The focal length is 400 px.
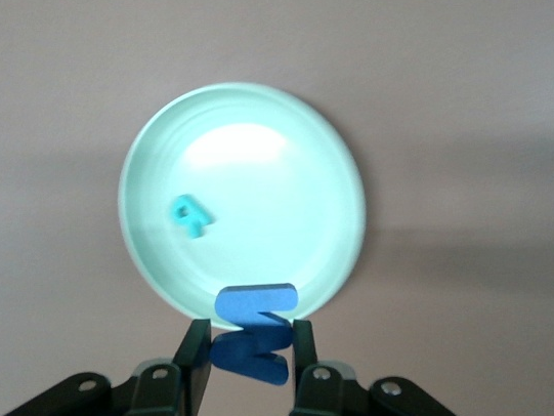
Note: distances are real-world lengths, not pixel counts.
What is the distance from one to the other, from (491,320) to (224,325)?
0.689ft

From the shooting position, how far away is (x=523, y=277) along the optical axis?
0.986 ft

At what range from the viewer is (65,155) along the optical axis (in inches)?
14.45

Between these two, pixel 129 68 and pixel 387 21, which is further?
pixel 129 68

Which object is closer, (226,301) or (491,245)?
(226,301)

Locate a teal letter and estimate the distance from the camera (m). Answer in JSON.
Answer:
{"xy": [190, 215], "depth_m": 0.340}

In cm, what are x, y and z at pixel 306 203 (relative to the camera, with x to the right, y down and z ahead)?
(2.4, -0.4, 32.0)

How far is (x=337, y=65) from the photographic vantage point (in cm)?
30.0

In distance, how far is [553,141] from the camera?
279mm

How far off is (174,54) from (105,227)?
0.562 feet

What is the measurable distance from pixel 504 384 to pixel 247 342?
276mm

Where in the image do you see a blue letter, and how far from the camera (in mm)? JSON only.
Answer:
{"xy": [252, 331], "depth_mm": 148}

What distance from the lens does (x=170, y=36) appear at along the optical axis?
32.3 cm

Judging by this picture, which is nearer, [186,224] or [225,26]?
[225,26]

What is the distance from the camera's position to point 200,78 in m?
0.325

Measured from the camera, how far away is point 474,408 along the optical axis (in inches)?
12.98

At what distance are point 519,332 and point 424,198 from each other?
0.130 meters

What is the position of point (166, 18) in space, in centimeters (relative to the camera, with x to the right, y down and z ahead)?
(-9.1, -15.5, 32.1)

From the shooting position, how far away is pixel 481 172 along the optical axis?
0.293 metres
